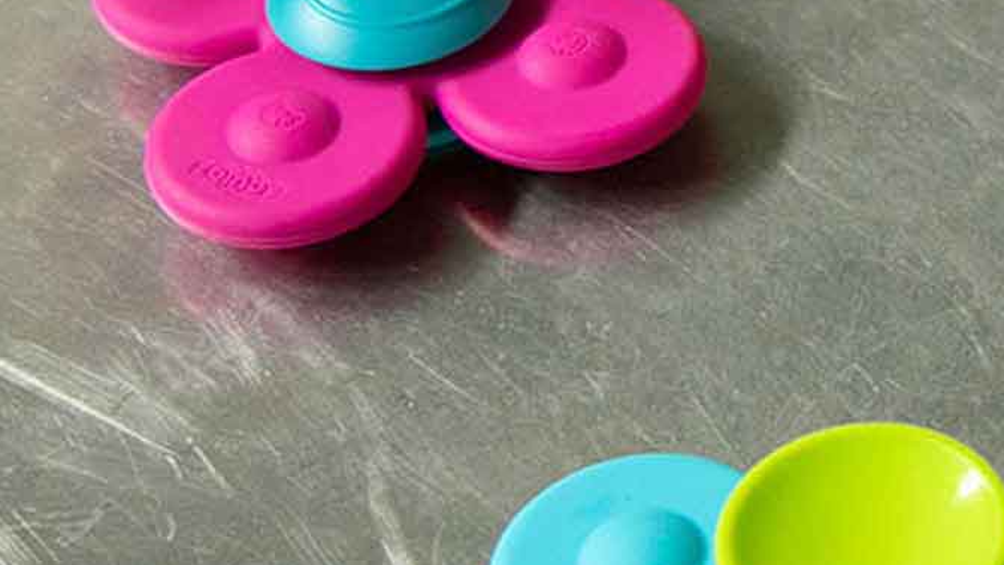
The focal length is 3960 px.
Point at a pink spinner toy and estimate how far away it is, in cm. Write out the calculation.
Position in the image: (392, 35)
Endpoints: (114, 35), (683, 12)
Apparent size = √((683 - 114)² + (35 - 12)²) = 569 px
Real size ≈ 10.5 cm
Distance from the camera = focal length · real size / apparent size = 3960 · 10.5 / 569 = 73.1 cm
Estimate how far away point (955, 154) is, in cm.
73.6
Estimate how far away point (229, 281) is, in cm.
71.0
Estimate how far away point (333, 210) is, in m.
0.706
